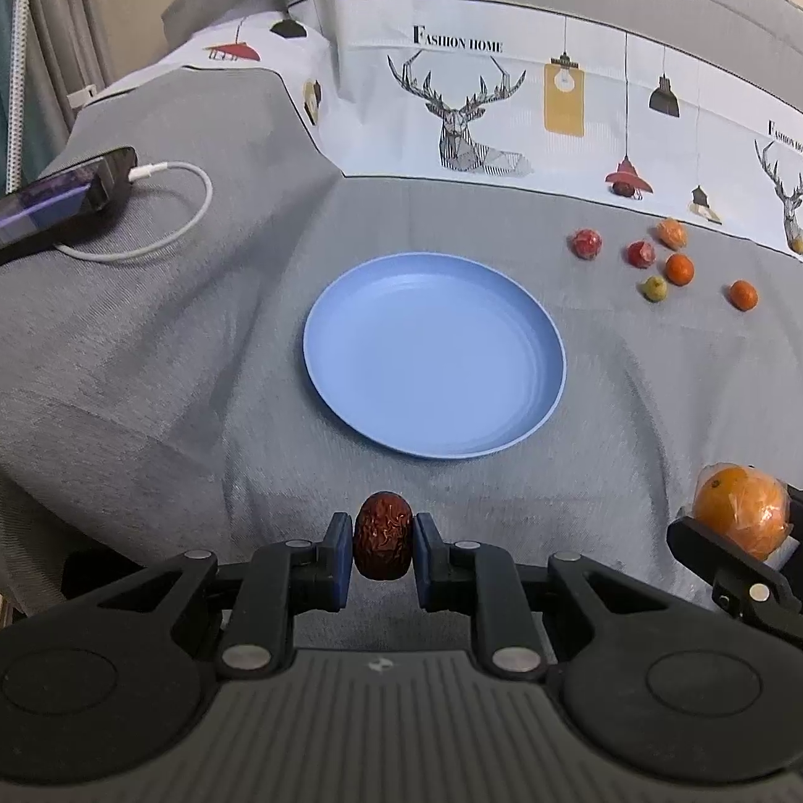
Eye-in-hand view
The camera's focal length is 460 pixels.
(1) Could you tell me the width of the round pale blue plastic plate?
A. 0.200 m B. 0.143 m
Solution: A.
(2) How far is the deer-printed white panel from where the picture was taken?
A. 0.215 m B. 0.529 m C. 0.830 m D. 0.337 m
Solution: B.
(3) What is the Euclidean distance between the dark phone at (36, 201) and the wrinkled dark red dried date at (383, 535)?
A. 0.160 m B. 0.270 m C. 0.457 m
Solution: B.
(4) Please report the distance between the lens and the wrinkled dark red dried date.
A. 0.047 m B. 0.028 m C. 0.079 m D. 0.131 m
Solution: D.
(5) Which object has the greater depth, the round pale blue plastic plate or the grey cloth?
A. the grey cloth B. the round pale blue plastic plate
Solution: B.
